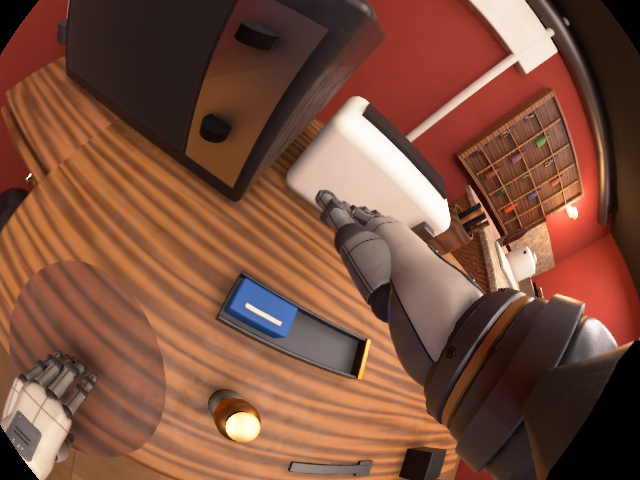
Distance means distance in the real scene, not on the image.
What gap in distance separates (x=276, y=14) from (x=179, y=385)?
46.4 cm

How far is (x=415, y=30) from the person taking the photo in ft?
3.33

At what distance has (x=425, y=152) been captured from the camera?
1775 mm

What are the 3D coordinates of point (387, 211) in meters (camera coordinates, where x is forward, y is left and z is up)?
(0.437, -0.137, 0.058)

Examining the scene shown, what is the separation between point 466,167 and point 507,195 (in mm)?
576

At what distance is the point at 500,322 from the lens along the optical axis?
0.153ft

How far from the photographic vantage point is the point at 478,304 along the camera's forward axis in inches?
2.38

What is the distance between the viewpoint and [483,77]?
101.5 centimetres

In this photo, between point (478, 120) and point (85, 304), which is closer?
point (85, 304)

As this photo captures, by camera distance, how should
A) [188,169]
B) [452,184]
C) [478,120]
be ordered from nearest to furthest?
1. [188,169]
2. [478,120]
3. [452,184]

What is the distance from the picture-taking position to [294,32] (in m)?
0.15

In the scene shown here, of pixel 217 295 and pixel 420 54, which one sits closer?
pixel 217 295

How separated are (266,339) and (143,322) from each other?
0.19 m

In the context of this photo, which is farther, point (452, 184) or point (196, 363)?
point (452, 184)

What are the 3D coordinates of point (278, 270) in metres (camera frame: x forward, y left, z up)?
(0.395, 0.075, -0.055)

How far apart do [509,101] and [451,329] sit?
2.18 m

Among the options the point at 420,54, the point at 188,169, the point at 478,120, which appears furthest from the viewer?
the point at 478,120

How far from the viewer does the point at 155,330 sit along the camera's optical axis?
23.6 cm

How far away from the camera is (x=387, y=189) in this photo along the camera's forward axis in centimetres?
39.8

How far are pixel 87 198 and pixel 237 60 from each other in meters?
0.33

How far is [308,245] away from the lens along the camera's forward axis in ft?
1.50

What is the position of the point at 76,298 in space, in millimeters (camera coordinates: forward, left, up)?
(171, 348, -84)

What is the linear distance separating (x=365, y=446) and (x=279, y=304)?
1.226 ft
